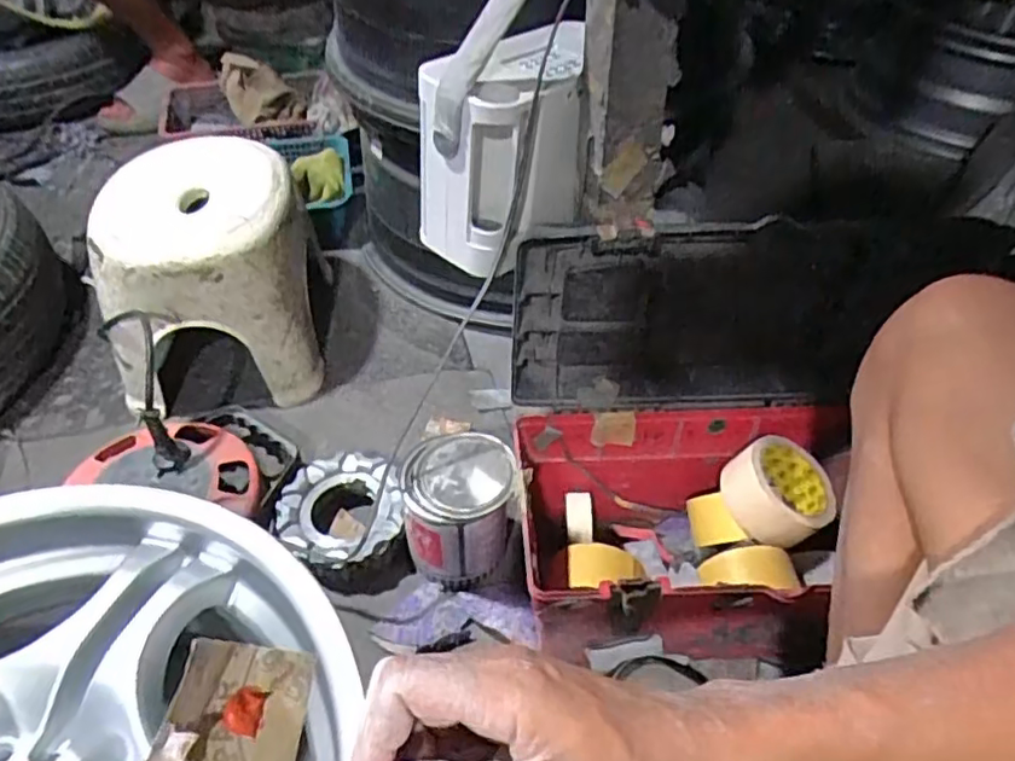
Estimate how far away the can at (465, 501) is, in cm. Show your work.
Endpoints: (458, 432), (458, 588)
Physical span ≈ 15.8 cm
Span in the image = 588 − 432 = 156 px
Focal length ≈ 720 px
Depth = focal length × physical span ÷ span in the image = 720 × 15.8 ÷ 156 = 72.9 cm
